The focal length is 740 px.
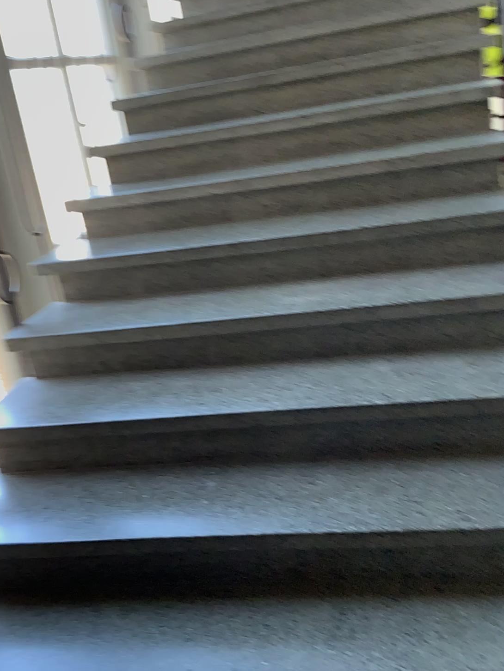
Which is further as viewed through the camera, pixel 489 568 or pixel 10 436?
pixel 10 436

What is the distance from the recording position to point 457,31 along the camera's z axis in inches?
119

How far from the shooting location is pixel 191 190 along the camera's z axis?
274cm

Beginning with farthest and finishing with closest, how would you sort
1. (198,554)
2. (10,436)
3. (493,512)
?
(10,436) > (198,554) > (493,512)

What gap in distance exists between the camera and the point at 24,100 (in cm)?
271

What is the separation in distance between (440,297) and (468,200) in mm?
551

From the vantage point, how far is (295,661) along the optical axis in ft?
4.93

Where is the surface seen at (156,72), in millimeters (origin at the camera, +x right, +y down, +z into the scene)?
(-458, -1262, 3532)

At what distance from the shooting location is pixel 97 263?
8.36ft

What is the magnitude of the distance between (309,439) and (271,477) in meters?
0.14

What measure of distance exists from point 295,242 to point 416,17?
55.7 inches

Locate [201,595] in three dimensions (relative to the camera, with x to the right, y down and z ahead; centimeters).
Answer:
(-12, 61, 174)

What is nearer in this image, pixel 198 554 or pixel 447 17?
pixel 198 554

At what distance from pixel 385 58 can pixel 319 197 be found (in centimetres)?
79

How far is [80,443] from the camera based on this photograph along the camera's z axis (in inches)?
79.6

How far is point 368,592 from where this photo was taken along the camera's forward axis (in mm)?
1665

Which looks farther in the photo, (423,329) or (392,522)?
(423,329)

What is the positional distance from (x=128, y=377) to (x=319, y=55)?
1732 mm

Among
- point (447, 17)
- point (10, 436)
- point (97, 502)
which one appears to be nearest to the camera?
point (97, 502)

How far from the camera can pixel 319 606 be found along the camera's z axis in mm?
1646

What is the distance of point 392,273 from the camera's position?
228cm

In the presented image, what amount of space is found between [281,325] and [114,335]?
51 cm

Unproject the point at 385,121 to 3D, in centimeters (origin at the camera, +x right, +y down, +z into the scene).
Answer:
(50, -80, 277)
